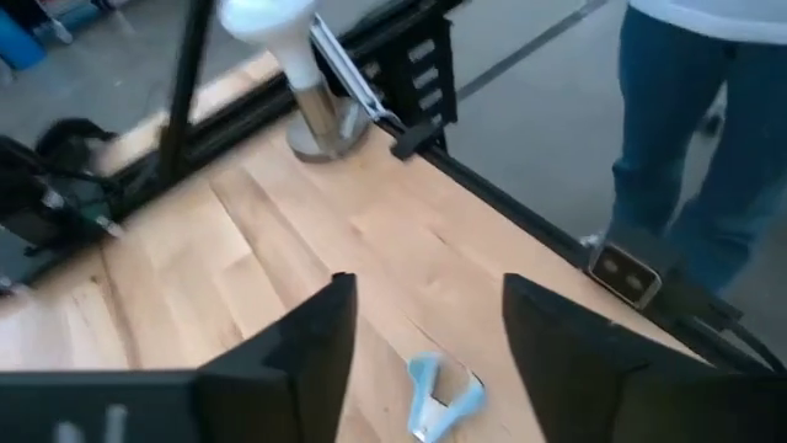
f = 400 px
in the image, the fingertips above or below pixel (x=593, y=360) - Above.
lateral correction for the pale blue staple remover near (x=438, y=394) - Right.
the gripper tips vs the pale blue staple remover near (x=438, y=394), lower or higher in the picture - Higher.
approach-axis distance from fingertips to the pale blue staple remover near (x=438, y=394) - 5.0 in.
